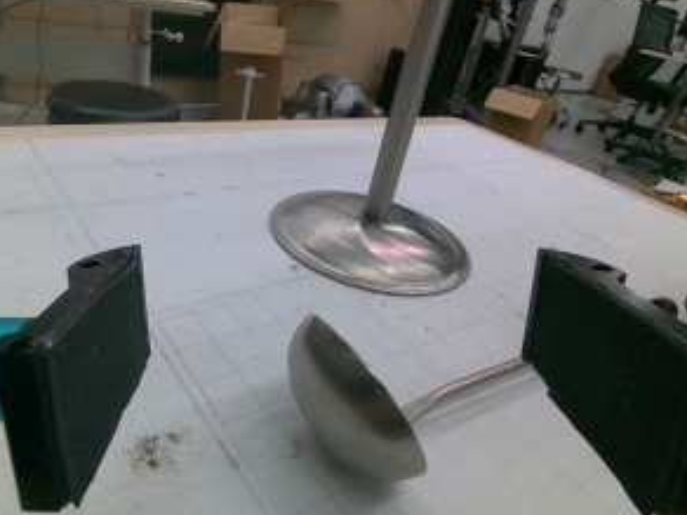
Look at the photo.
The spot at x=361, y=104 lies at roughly 2.68 m from the camera.
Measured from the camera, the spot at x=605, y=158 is 3.39 m away.
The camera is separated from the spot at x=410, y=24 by 3.29 m.
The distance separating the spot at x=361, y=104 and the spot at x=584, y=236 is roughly 2.33 m.
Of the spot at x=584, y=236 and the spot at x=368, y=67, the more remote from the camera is the spot at x=368, y=67.
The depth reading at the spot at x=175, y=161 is 0.43 m.
